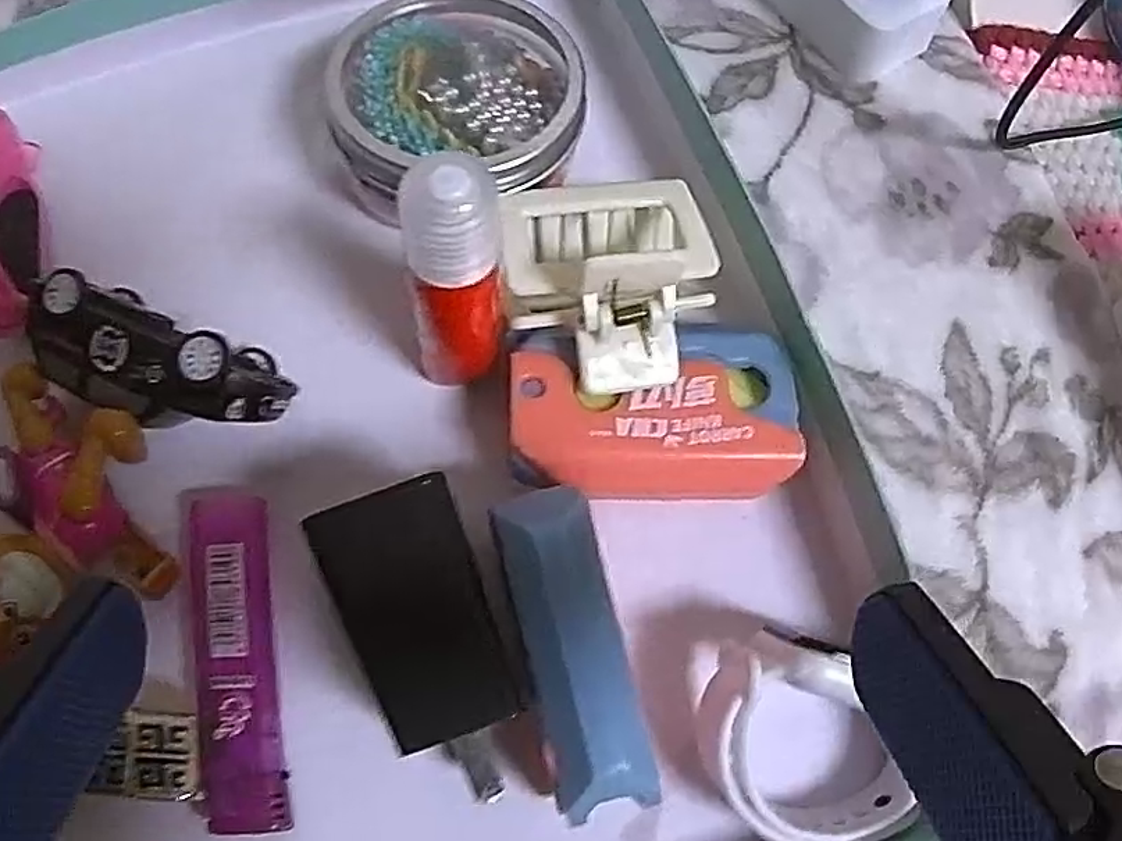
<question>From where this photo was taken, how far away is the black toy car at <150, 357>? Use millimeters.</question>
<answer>187</answer>
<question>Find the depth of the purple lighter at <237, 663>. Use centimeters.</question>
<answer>17.8</answer>
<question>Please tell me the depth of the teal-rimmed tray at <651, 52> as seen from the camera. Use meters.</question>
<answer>0.241</answer>
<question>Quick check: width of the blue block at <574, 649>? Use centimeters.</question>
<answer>2.0</answer>
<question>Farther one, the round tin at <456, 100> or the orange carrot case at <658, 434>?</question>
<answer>round tin</answer>
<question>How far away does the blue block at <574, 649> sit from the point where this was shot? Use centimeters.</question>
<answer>15.2</answer>
